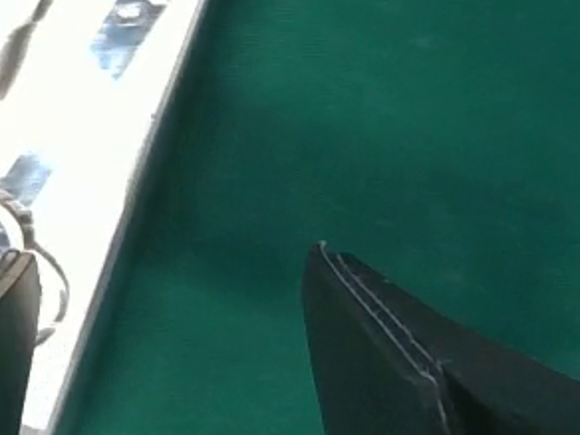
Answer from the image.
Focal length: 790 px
(1) Give me the range from the camera to point 414,132. Use centimeters. Return JSON.
Solution: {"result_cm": 16.7}
(2) How far does the camera sit from point 503,24? Use centimeters. Return JSON.
Solution: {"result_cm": 15.9}
(3) From this vantage point, how far off is point 412,157? Use centimeters. Return JSON.
Solution: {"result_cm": 16.9}
(4) Camera-to-point 408,120 range? Use centimeters. Return JSON.
Solution: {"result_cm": 16.7}
(5) Is point 249,42 less than 20 cm away from where the picture was taken? Return JSON.
Solution: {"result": true}
